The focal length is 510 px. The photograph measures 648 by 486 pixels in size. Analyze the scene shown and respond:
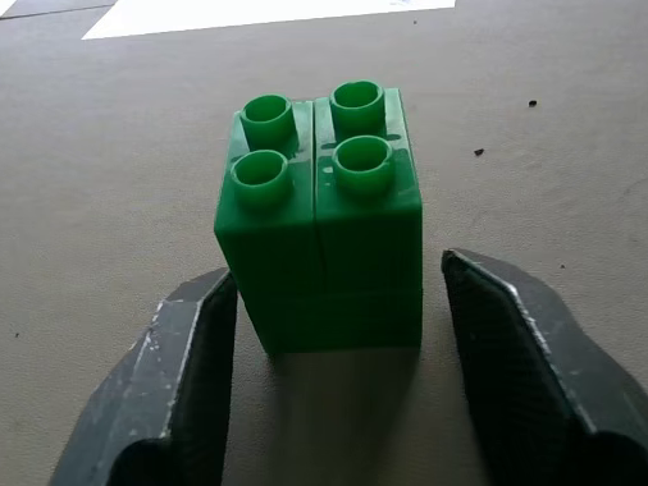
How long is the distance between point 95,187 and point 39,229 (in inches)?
0.88

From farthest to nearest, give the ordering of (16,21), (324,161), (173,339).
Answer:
(16,21), (324,161), (173,339)

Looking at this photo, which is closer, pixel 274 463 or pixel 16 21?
pixel 274 463

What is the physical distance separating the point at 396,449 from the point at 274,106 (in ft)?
0.225

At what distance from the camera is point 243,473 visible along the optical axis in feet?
0.292

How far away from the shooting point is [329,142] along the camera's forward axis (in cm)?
9.5

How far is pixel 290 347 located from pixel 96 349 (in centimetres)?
4.5

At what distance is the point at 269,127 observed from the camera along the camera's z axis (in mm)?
94

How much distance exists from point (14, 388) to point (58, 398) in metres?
0.012

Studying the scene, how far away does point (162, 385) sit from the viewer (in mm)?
63

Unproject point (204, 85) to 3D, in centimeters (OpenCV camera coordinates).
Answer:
(-4.8, -6.4, 20.1)

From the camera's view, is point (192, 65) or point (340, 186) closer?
point (340, 186)

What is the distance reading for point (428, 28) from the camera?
0.207m

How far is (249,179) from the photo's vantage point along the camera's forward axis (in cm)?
9.0

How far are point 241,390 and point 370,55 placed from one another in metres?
0.146

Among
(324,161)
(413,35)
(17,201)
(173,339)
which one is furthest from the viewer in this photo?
(413,35)

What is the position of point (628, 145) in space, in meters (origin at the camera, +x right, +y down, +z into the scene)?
(0.082, -0.026, 0.140)

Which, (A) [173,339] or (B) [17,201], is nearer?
(A) [173,339]

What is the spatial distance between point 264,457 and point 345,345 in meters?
0.027

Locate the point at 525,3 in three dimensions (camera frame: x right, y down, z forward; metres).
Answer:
(0.082, -0.098, 0.210)

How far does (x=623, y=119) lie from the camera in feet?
0.484

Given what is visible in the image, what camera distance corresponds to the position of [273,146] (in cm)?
9.6

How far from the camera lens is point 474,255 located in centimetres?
9.9
